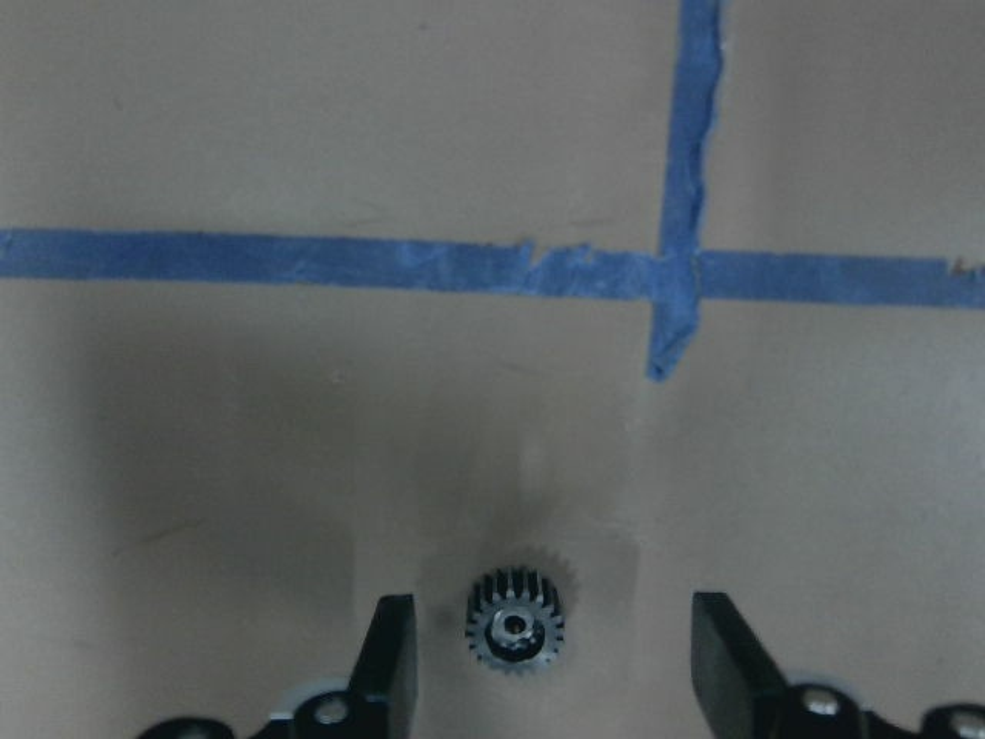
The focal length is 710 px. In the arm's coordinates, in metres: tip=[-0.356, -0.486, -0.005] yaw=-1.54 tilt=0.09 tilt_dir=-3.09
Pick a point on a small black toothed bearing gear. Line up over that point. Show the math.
Small black toothed bearing gear: pixel (514, 622)
Where the gripper would land: (552, 628)
Offset right in the image ≈ -0.009 m
Offset up in the image ≈ 0.000 m
Image right, in the arm's axes = (cos(yaw), sin(yaw)) = (cos(-1.54), sin(-1.54)) = (0.031, -1.000)
Image up, in the arm's axes = (-sin(yaw), cos(yaw)) = (1.000, 0.031)
Move = offset right · image right + offset up · image up = -0.009 · (0.031, -1.000) + 0.000 · (1.000, 0.031) = (0.000, 0.009) m
Target = tip + move = (-0.356, -0.486) + (0.000, 0.009) = (-0.356, -0.477) m
Length of the move = √(0.000² + 0.009²) = 0.009 m
Lined up to begin with (within 0.02 m)? 0.009 < 0.02, so yes
